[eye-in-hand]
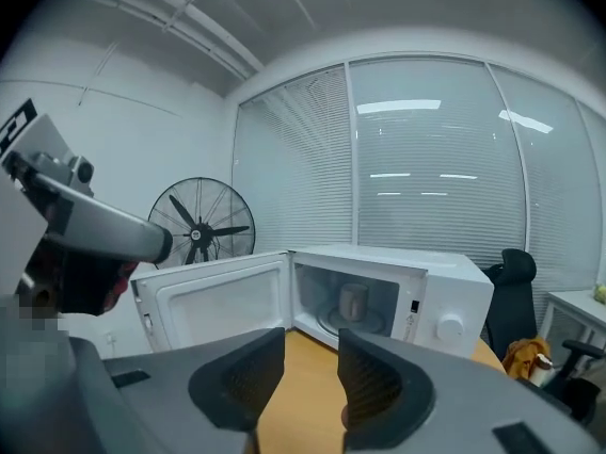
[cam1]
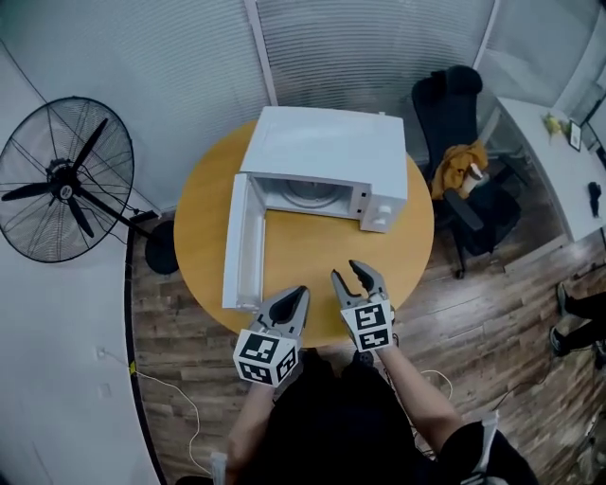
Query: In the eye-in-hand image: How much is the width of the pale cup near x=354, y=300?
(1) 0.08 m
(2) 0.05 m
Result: (1) 0.08 m
